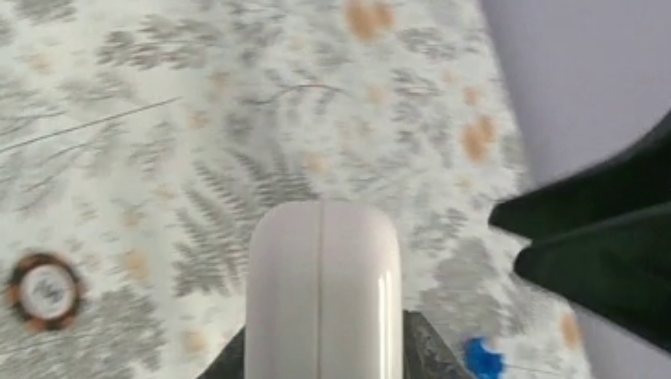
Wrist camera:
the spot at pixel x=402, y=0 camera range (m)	0.75
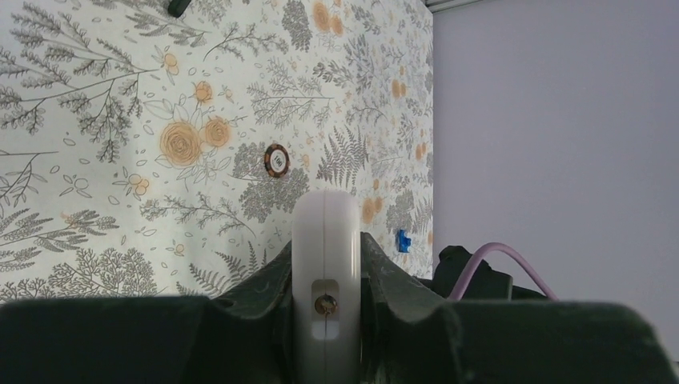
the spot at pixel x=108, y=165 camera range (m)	0.25
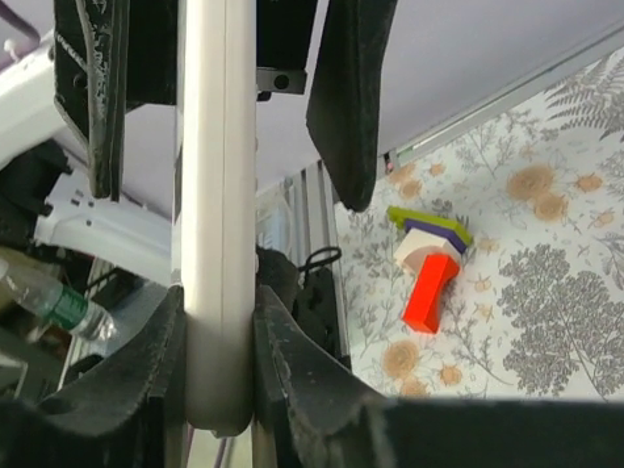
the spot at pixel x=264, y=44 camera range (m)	0.22
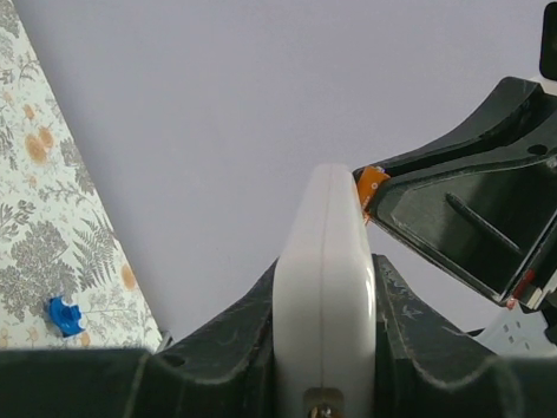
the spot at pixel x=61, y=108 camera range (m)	0.81
